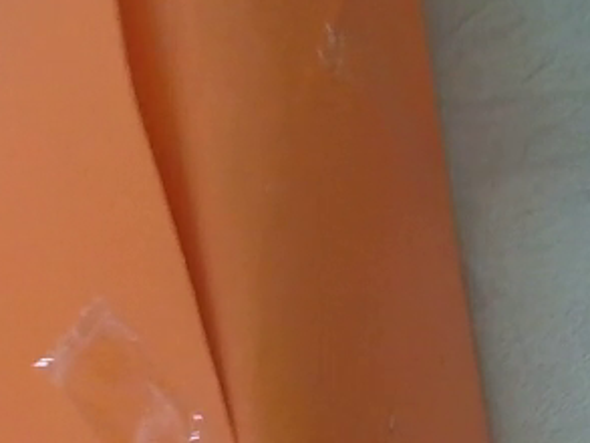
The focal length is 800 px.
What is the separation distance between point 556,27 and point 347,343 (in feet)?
0.24

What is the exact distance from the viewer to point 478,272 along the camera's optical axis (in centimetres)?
15.6

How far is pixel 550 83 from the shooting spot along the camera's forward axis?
145mm

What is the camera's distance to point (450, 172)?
0.515 ft

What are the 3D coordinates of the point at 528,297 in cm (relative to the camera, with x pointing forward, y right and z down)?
(15.1, 4.6, 1.5)

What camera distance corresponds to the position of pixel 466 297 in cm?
15.7

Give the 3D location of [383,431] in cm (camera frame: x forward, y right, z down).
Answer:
(11.9, 1.4, 3.2)

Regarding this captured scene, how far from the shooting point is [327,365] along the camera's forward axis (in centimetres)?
11.3

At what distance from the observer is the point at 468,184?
0.510 feet

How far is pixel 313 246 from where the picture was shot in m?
0.11

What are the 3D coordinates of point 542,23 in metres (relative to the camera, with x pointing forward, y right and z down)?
(0.145, 0.046, -0.037)

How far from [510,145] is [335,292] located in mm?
56

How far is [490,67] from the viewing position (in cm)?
15.1

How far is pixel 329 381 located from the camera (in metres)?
0.11
